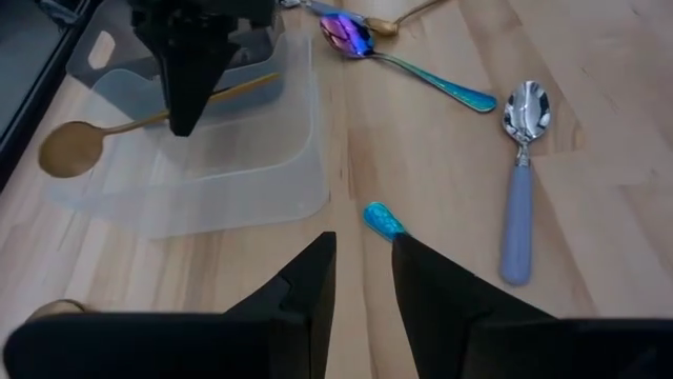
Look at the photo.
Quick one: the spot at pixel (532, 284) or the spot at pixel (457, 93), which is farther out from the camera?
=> The spot at pixel (457, 93) is the more distant one.
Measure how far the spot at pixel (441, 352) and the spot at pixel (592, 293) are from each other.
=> Looks like 19.5 centimeters.
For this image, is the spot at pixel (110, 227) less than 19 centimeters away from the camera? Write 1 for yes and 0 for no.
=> 0
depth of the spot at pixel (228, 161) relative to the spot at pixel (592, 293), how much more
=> Close to 11.7 centimeters.
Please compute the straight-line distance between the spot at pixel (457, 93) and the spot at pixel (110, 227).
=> About 34.0 centimeters.
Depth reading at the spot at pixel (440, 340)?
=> That's 7.0 centimeters.
